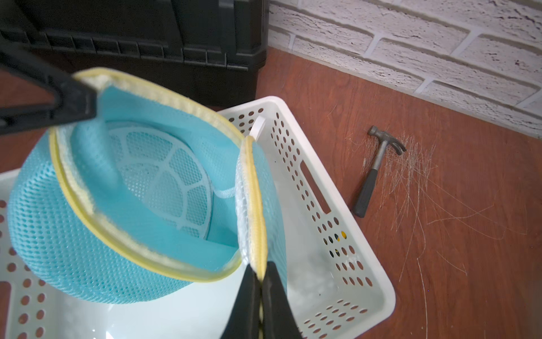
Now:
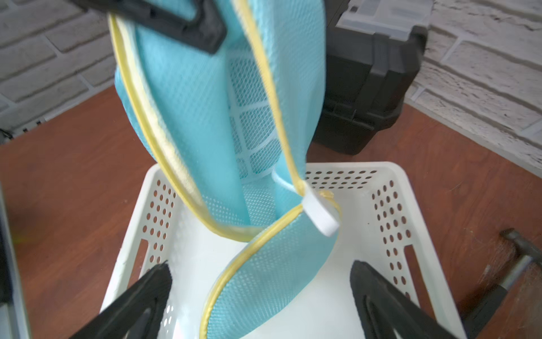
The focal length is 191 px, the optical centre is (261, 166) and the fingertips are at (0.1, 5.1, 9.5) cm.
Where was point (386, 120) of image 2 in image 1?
[256, 57]
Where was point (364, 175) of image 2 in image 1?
[255, 116]
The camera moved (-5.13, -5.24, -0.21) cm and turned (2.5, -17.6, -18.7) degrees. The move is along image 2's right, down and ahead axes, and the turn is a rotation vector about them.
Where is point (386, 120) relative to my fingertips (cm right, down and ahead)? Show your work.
In image 1: (256, 57)
Lens distortion: small, but non-square pixels can throw off triangulation
Depth ≈ 24.8 cm
Right of the camera ≈ 16.3 cm
Down from the camera ≈ -5.6 cm
Offset = (right, down, depth) - fingertips = (16.3, -5.6, 24.8) - (0.1, 5.1, 9.5) = (16.2, -10.7, 15.3) cm
Between the fingers? no
